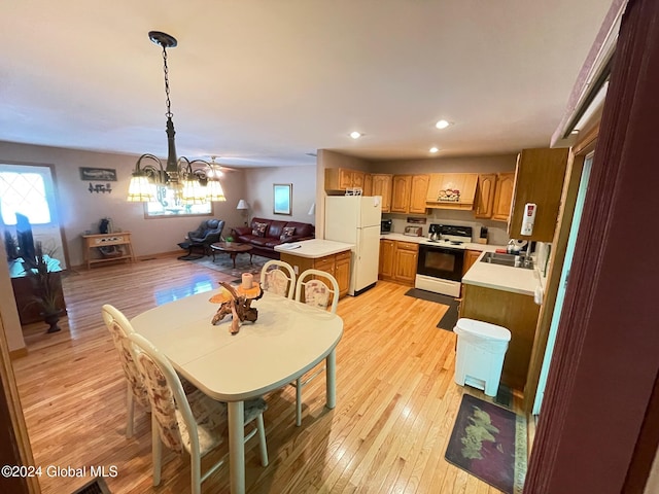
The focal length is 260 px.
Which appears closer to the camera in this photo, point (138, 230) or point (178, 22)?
point (178, 22)

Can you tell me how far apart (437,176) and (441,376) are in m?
3.45

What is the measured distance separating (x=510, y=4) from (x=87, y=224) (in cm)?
747

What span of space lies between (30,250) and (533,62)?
570 centimetres

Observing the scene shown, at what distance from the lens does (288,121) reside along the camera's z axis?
9.07 feet

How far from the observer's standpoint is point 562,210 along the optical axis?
1.75 metres

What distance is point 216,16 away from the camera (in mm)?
1143

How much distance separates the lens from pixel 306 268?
3.74m

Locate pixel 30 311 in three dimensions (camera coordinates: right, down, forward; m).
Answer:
(-3.79, 0.82, 3.33)

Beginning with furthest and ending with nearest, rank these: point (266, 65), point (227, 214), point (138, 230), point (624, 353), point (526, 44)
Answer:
point (227, 214)
point (138, 230)
point (266, 65)
point (526, 44)
point (624, 353)

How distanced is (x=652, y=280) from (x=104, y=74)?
2.72 metres

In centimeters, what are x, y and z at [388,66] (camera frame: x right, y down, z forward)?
(34, -104, 151)

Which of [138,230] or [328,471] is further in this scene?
[138,230]

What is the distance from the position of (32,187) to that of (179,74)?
5.70m

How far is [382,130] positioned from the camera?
292 centimetres

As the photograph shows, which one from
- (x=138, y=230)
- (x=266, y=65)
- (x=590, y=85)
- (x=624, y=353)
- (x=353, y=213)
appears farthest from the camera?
(x=138, y=230)

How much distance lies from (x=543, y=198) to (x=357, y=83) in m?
1.73

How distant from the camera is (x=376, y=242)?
4.68 m

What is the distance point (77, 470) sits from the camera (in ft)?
5.32

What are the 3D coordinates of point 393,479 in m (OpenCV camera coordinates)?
(0.39, 1.42, 1.60)

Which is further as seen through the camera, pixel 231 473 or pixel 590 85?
pixel 231 473

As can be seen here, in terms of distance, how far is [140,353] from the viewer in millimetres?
1236

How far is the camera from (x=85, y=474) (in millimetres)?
1599
